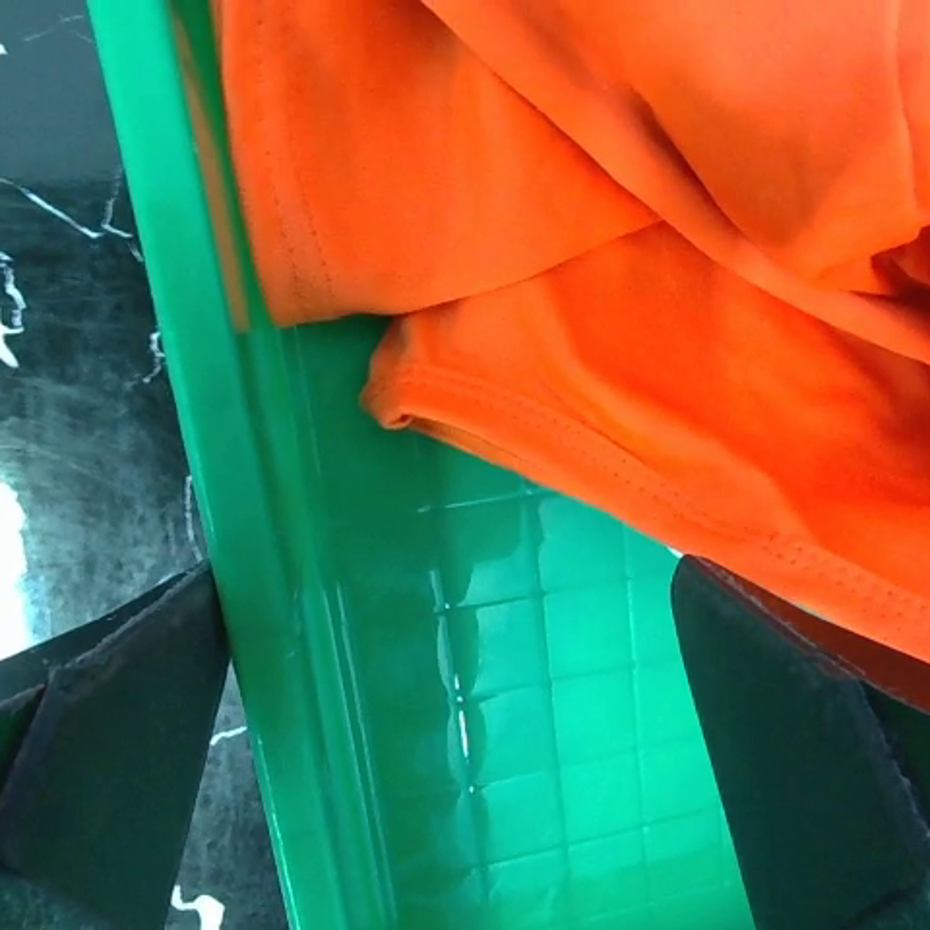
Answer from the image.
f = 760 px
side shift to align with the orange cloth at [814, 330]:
8 centimeters to the right
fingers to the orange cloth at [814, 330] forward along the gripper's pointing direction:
6 centimeters
